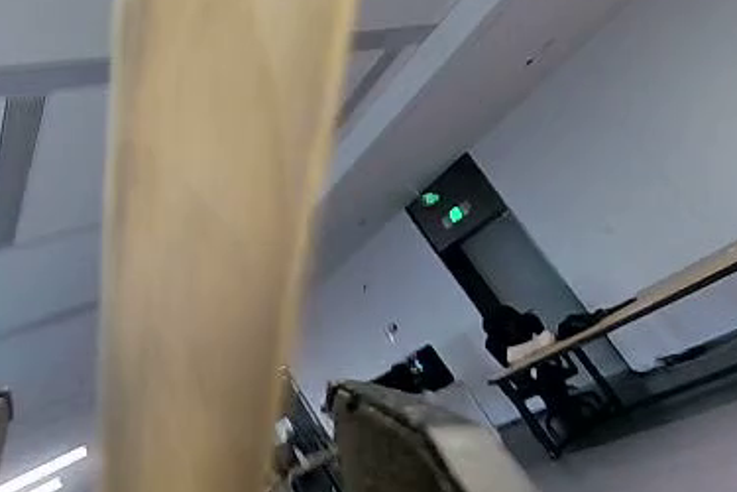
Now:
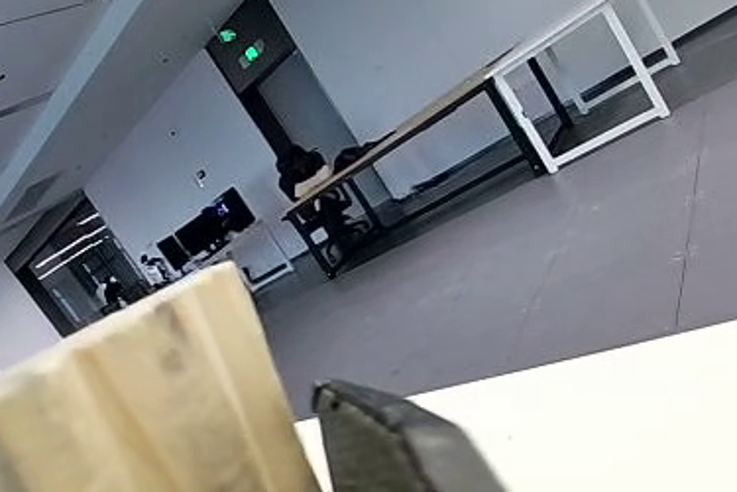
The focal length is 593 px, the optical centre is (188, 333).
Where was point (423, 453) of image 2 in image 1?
on the gripper
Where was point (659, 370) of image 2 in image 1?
out of view
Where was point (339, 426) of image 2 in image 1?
on the gripper
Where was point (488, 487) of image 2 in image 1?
on the gripper
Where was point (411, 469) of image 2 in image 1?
on the gripper
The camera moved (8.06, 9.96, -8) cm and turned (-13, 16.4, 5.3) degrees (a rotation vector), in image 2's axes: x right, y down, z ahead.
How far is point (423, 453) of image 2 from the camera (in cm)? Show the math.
Same point in image 1: it moves with the camera, so can't triangulate
Depth by eye: about 7.0 cm
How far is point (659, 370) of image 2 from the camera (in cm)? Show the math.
Same point in image 1: out of view, so can't triangulate
Depth by eye: about 36.7 cm
